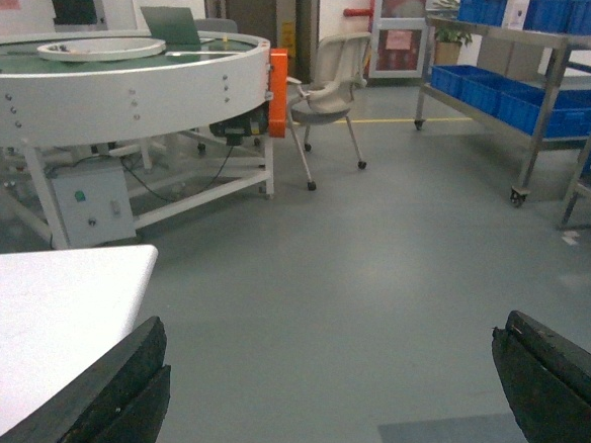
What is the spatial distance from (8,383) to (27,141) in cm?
129.4

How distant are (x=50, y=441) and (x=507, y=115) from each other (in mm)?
2808

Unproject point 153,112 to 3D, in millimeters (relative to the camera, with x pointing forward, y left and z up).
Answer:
(1507, 519, 398)

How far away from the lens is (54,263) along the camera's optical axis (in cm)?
56.3

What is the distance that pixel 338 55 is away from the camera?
7.385 feet

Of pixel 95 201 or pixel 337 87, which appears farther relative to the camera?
pixel 337 87

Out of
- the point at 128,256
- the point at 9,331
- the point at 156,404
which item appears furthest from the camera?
the point at 128,256

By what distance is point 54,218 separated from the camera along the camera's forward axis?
5.142ft

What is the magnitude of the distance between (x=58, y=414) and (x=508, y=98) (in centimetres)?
280.4

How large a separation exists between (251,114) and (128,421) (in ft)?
6.75

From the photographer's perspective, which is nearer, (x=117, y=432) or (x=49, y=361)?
(x=117, y=432)

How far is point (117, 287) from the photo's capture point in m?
0.52

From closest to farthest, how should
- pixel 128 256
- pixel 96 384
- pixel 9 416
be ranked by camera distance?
pixel 96 384 < pixel 9 416 < pixel 128 256

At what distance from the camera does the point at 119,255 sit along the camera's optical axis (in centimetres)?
57.9

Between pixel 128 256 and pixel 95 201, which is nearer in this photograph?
pixel 128 256

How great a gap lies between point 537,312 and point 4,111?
2.07 m

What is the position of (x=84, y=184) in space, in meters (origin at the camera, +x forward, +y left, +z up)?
(1.571, 0.805, 0.141)

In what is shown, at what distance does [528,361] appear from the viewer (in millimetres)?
88

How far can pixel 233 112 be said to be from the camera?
1759 millimetres

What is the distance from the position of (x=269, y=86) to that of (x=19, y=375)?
184.6cm

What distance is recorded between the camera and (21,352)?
0.43 metres

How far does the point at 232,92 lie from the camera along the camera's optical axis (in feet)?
5.64

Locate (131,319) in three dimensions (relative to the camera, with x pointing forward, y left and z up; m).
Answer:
(0.482, 0.193, -0.115)
